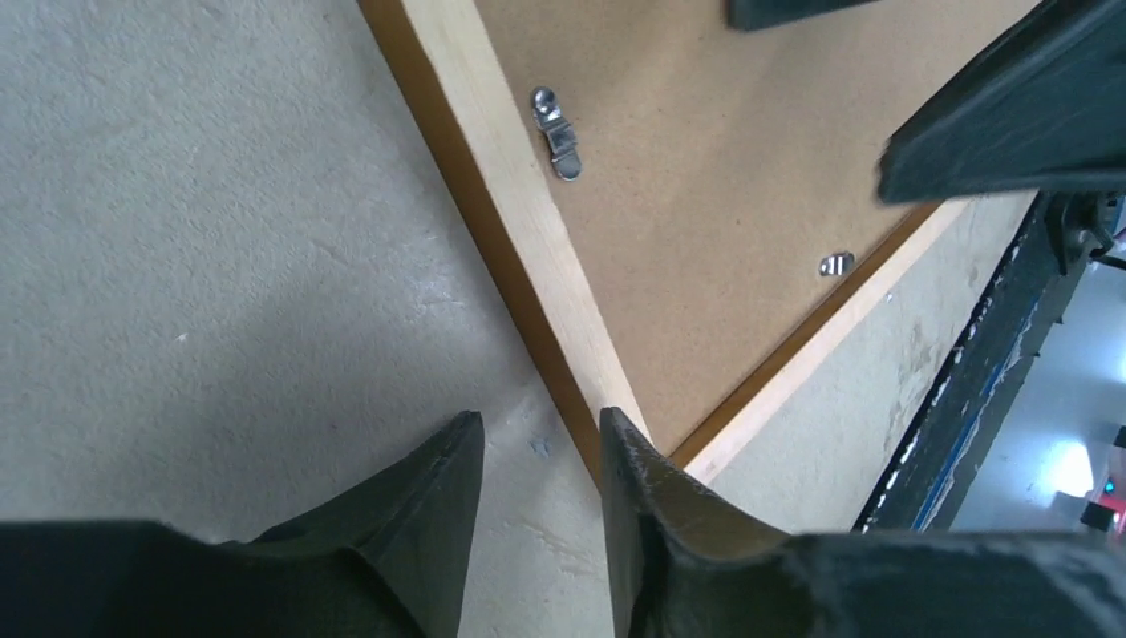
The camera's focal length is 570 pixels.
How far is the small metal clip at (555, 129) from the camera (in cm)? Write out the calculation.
True size: about 2.3 cm
Edge pixels: (539, 88), (575, 177)
Size in pixels = sqrt((575 - 539)^2 + (177 - 88)^2) = 96 px
Distance = focal length * true size / size in pixels = 570 * 2.3 / 96 = 13.7 cm
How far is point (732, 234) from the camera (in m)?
0.195
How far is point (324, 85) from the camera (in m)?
0.117
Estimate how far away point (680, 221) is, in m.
0.177
